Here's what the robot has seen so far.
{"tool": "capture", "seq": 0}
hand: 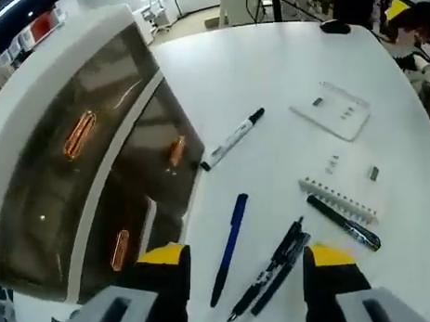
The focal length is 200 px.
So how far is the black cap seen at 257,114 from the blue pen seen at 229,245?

about 18.8 cm

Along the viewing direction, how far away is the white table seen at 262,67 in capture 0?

about 36.0 cm

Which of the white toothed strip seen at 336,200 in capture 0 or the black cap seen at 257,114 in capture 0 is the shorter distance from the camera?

the white toothed strip

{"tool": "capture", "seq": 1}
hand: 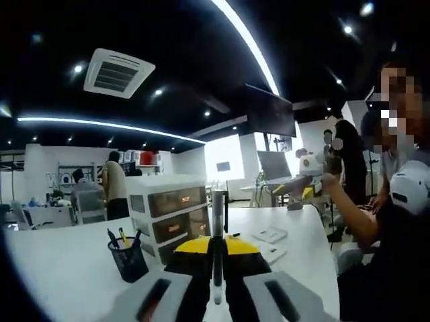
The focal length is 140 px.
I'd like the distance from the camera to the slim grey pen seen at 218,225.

about 10.6 cm

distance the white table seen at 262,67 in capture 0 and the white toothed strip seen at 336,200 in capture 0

about 29.9 cm

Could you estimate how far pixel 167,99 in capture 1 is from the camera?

about 285.1 cm

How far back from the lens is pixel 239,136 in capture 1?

about 518.9 cm

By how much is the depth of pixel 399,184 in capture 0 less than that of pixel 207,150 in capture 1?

553.0 cm

